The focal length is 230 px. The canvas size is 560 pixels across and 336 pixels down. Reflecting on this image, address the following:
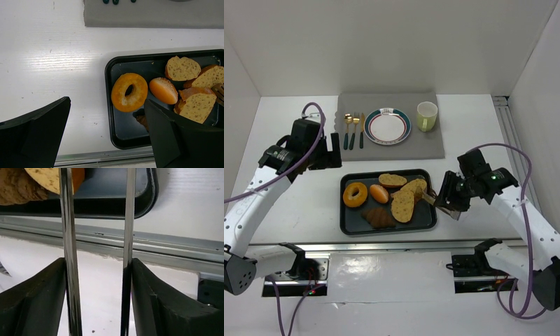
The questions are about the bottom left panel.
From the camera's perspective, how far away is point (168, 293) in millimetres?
89

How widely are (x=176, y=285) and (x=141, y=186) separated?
139 millimetres

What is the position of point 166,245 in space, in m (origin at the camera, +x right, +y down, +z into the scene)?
(0.066, -0.008, 0.286)

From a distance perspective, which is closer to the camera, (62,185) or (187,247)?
(62,185)

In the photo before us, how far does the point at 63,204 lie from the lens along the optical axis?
0.436 ft

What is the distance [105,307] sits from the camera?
1.411 feet

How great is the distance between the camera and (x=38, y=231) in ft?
1.281

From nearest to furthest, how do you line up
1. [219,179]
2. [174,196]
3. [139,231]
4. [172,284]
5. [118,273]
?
1. [219,179]
2. [174,196]
3. [139,231]
4. [172,284]
5. [118,273]

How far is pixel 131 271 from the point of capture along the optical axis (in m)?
0.143

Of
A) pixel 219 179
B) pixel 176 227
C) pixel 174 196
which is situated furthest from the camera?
pixel 176 227

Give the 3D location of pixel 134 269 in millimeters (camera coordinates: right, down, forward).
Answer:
(12, 10, 127)

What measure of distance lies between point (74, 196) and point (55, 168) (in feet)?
0.202

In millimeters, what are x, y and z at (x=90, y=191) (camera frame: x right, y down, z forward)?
(-27, -74, 276)

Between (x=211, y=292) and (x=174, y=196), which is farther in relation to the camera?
(x=211, y=292)

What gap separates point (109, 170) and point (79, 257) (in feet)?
0.522

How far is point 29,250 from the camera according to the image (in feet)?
1.382

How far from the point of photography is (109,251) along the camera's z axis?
0.332 metres

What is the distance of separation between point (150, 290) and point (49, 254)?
1.079 ft

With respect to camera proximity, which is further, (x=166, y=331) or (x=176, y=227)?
(x=176, y=227)

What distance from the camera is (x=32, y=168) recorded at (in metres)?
0.257

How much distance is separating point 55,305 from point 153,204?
0.479ft

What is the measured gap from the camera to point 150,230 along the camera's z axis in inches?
10.87

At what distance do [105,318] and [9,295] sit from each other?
15.37 inches
